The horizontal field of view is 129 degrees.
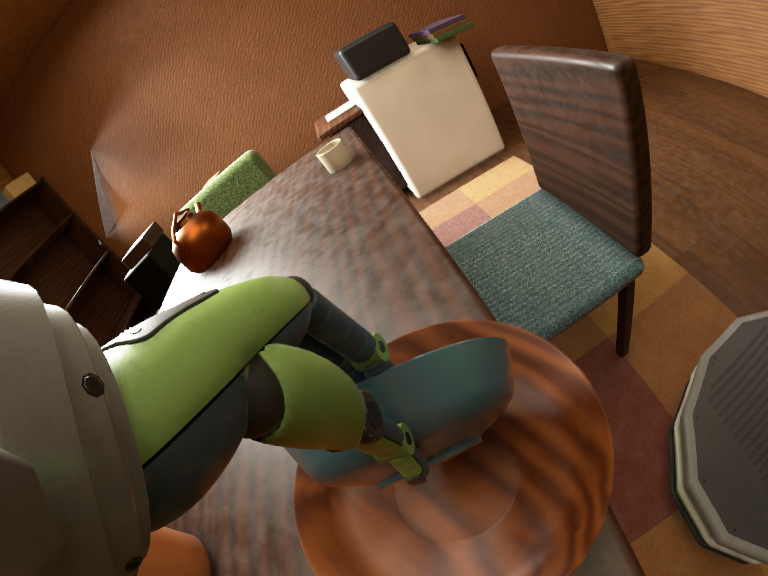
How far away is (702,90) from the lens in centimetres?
137.7

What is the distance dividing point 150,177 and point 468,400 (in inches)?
117.64

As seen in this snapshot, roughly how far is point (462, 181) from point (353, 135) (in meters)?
1.056

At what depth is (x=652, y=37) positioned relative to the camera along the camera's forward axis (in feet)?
5.544

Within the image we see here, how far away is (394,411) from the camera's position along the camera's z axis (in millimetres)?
161

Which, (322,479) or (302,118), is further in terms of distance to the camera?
(302,118)

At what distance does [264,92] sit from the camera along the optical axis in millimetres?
2120

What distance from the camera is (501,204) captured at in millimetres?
1691

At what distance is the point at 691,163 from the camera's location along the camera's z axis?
1155mm

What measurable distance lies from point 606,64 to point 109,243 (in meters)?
3.525

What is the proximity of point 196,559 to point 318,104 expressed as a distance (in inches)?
103.78

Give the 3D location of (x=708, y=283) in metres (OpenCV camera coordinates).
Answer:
(1.170, -0.016, 0.840)

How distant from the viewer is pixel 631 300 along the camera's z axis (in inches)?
28.15

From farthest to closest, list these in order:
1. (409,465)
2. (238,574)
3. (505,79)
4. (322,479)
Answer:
(505,79), (238,574), (322,479), (409,465)

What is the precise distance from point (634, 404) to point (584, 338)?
29.6cm

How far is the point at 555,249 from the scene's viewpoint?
31.23 inches

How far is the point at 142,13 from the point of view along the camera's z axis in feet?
4.772

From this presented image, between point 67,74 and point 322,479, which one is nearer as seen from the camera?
point 322,479

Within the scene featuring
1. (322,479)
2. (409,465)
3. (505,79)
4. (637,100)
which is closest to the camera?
(409,465)

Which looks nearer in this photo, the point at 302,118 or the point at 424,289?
the point at 424,289

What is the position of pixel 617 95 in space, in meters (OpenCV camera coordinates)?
(0.382, -0.315, 0.406)

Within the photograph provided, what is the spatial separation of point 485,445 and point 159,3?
300.7 centimetres

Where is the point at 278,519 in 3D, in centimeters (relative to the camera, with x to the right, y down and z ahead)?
(-12.8, 28.1, 33.5)
